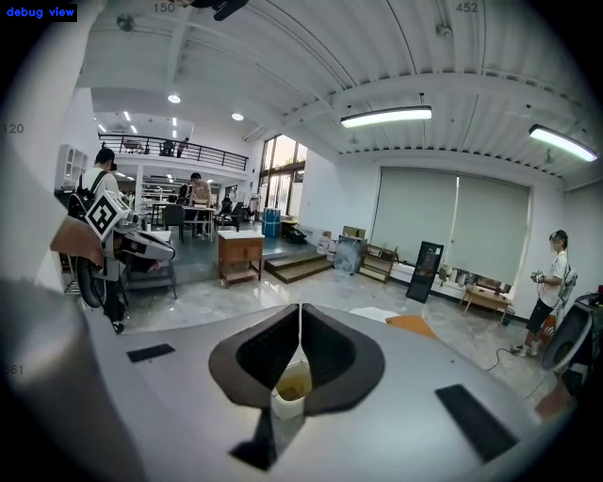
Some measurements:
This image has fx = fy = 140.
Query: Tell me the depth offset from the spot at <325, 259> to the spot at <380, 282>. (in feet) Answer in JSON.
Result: {"result_ft": -2.6}
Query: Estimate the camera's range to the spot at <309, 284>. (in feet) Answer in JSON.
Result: {"result_ft": 7.8}
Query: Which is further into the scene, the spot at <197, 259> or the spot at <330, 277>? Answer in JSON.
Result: {"result": "spot at <330, 277>"}
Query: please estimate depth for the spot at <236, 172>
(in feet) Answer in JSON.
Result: {"result_ft": 23.2}
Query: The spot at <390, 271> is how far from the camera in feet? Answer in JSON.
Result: {"result_ft": 9.3}
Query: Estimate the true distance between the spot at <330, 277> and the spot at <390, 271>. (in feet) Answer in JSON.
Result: {"result_ft": 4.5}
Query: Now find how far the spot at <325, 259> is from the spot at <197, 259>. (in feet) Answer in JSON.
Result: {"result_ft": 9.0}
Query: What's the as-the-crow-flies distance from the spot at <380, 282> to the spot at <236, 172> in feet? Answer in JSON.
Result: {"result_ft": 26.9}
